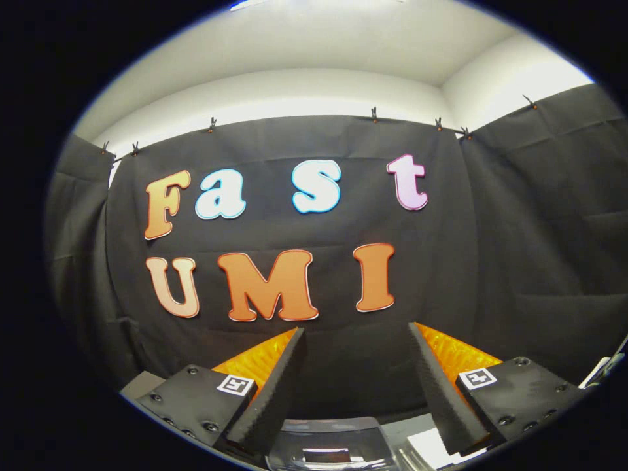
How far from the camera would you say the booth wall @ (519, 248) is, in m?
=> 0.632
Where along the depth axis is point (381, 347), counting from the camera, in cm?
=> 75.1
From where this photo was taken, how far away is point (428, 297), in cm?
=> 78.8
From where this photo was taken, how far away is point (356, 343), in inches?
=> 29.5
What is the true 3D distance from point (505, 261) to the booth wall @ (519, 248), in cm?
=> 10.5
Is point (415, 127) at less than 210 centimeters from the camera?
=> yes
